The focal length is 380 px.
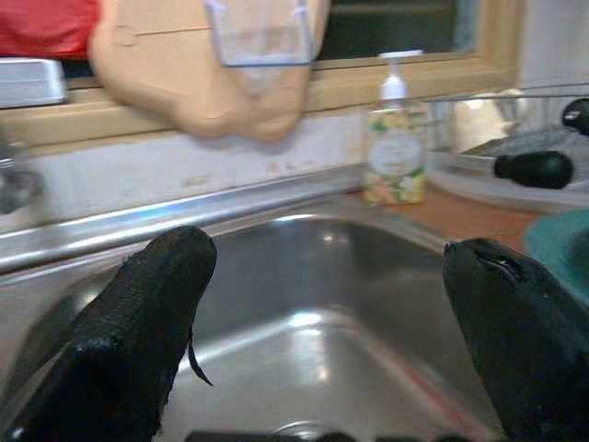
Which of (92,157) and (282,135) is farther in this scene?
(282,135)

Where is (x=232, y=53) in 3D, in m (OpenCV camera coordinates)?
(-0.072, -0.184, 0.403)

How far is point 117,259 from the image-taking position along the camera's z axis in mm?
378

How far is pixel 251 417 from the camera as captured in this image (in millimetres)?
364

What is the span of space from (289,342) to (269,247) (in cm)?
11.7

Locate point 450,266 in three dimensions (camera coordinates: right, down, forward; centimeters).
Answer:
(4.0, 1.1, 9.8)

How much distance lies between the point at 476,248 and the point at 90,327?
82 millimetres

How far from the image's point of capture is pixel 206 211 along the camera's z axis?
45.5cm

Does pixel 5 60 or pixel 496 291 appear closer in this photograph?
pixel 496 291

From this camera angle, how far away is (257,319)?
1.475ft

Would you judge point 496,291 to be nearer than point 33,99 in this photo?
Yes

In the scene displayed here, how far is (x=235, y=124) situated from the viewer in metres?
0.461

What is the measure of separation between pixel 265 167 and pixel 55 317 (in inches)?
11.72

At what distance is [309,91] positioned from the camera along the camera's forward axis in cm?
51.7

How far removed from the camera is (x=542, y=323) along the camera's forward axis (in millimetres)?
64

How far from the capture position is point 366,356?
1.384ft

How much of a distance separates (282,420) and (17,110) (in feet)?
1.394

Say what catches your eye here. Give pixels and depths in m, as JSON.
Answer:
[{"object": "soap bottle", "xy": [395, 148], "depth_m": 0.443}]
